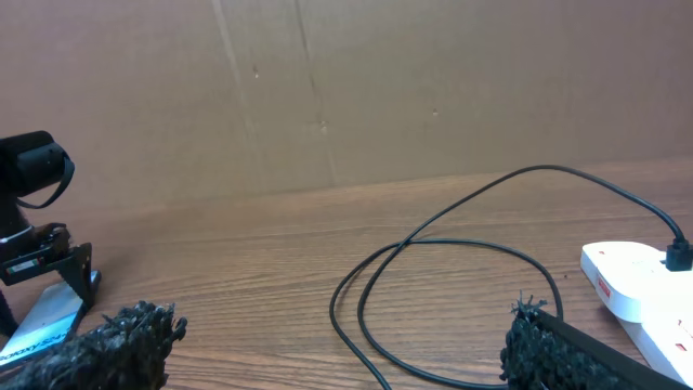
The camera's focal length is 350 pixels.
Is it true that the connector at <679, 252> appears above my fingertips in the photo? yep
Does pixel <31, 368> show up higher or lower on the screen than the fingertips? lower
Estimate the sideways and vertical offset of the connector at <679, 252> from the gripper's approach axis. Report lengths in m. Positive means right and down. 0.240, 0.071
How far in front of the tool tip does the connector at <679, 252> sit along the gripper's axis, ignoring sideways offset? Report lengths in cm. 14.0
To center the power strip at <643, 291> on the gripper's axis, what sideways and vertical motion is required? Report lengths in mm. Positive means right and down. 220, 101
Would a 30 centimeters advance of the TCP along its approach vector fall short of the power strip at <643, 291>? nope
